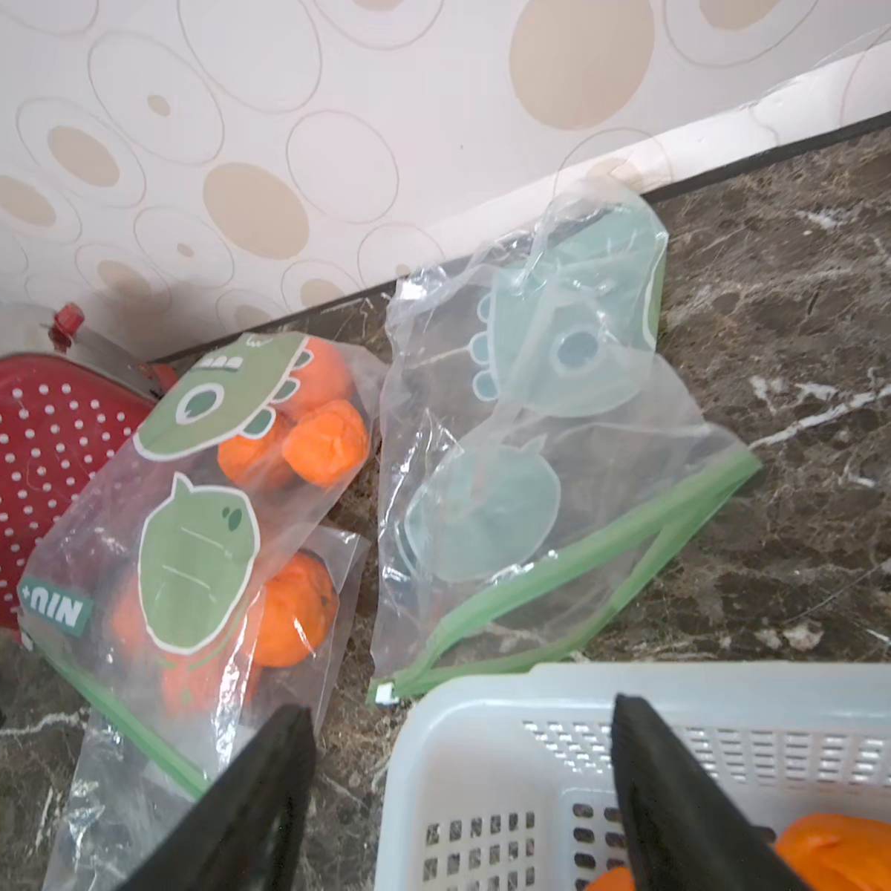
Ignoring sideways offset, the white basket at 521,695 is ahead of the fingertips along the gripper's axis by 71 mm.
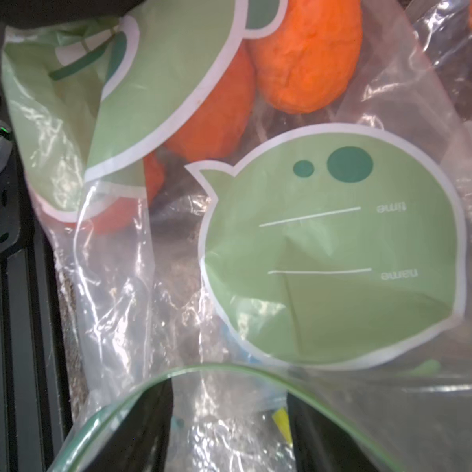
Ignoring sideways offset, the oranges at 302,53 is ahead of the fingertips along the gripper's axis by 77 mm.
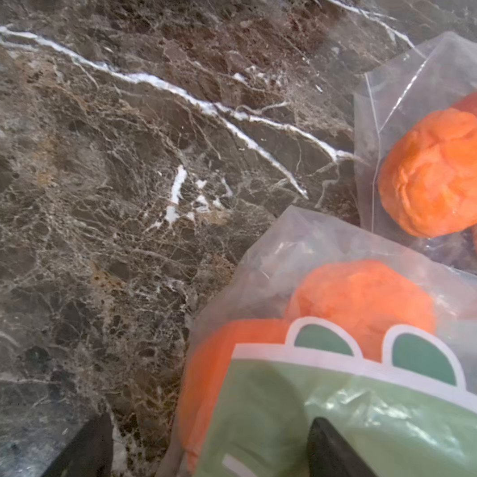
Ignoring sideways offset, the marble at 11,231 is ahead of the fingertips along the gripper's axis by 88 mm.
